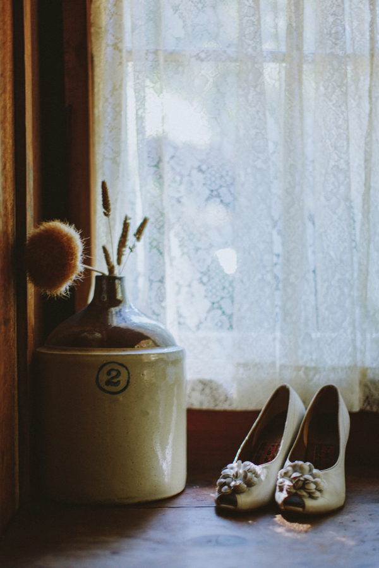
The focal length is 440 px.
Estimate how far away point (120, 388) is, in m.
0.73
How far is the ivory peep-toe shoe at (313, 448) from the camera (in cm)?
79.9
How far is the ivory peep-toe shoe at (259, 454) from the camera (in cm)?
81.0
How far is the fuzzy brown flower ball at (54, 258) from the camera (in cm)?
72.1
